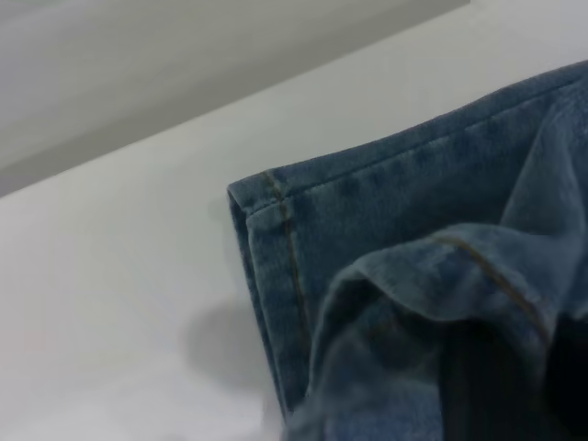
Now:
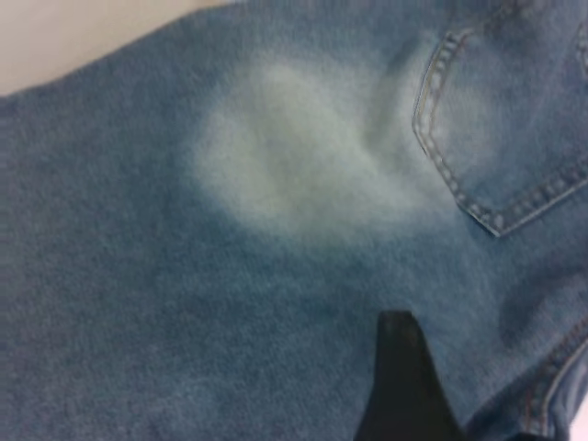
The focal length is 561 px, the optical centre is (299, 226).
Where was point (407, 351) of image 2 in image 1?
on the gripper
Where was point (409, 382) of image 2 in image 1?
on the gripper
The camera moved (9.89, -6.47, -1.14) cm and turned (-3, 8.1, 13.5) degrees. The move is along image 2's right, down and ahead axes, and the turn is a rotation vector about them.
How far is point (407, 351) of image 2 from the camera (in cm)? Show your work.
In image 1: it moves with the camera, so can't triangulate
Depth by eye ~ 10.5 cm
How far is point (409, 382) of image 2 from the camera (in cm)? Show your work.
In image 1: it moves with the camera, so can't triangulate
Depth by eye ~ 9.4 cm
